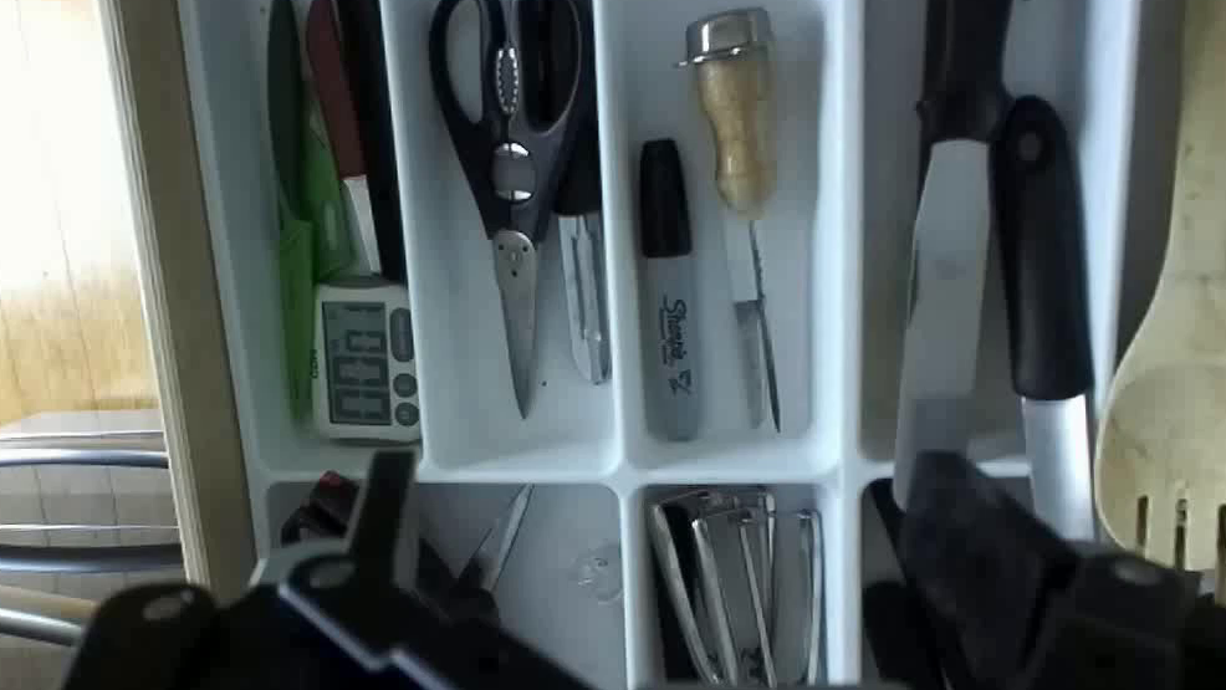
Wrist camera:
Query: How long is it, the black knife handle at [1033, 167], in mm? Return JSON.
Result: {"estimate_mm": 121}
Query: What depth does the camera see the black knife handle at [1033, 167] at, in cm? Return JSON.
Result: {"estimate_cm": 36.1}
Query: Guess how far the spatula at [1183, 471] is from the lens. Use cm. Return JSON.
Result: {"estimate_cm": 34.7}
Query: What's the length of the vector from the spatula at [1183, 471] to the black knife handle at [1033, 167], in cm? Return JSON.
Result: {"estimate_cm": 12.9}
